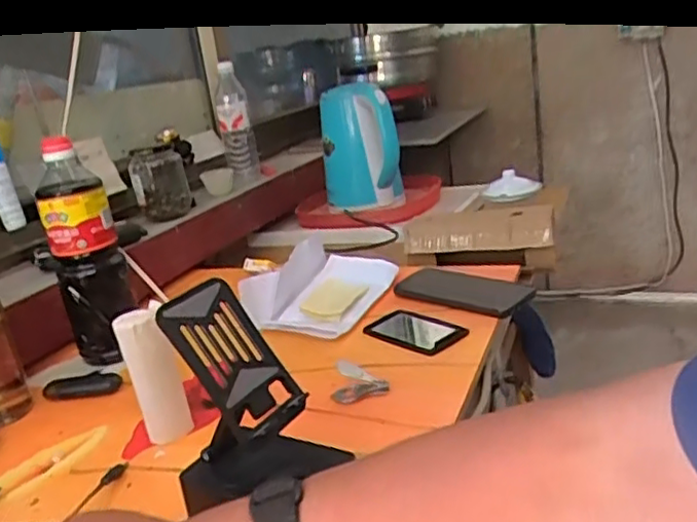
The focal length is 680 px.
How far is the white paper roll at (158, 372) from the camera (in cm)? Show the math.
Opposite edges: (134, 309), (177, 440)
Real span ≈ 12.7 cm
Span in pixels = sqrt((177 - 134)^2 + (440 - 309)^2) = 138 px
Distance from the camera = focal length * real span / span in pixels = 680 * 12.7 / 138 = 62.6 cm
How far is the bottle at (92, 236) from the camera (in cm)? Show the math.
Opposite edges: (53, 136), (117, 362)
Real span ≈ 27.8 cm
Span in pixels = sqrt((117 - 53)^2 + (362 - 136)^2) = 235 px
Distance from the camera = focal length * real span / span in pixels = 680 * 27.8 / 235 = 80.4 cm
